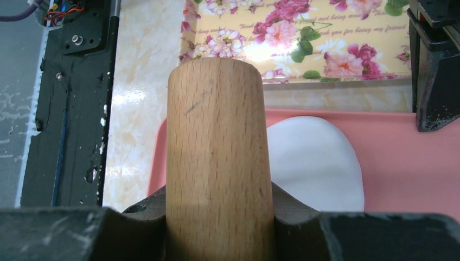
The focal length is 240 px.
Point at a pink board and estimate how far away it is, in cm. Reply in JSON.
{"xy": [409, 159], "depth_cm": 18.3}
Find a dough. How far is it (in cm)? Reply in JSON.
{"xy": [315, 168], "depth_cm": 20.1}
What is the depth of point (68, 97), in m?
0.305
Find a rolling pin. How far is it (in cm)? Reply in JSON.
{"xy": [219, 199], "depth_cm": 6.3}
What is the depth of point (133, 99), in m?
0.278
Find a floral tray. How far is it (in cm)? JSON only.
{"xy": [307, 40], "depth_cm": 22.4}
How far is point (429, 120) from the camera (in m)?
0.169
